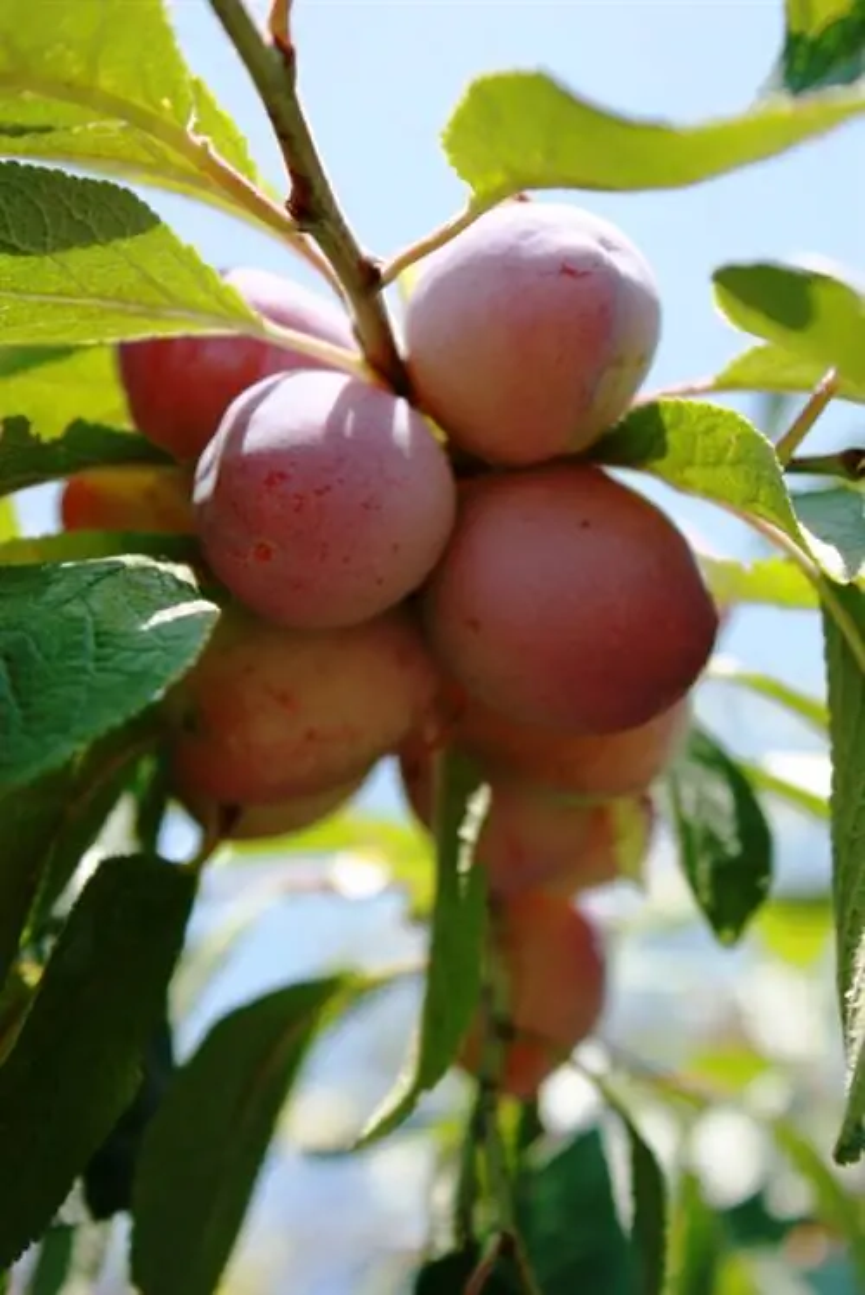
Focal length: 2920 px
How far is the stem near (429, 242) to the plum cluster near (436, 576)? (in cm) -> Around 6.0 cm.
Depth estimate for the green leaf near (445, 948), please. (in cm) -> Around 50.7 cm.
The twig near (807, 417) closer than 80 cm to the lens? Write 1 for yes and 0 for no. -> 1
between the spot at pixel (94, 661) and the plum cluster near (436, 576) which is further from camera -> The plum cluster near (436, 576).
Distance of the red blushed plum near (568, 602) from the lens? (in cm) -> Around 46.3 cm.
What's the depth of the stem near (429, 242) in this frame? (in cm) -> Around 44.6 cm.
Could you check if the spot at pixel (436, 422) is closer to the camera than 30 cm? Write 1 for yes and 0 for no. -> 0
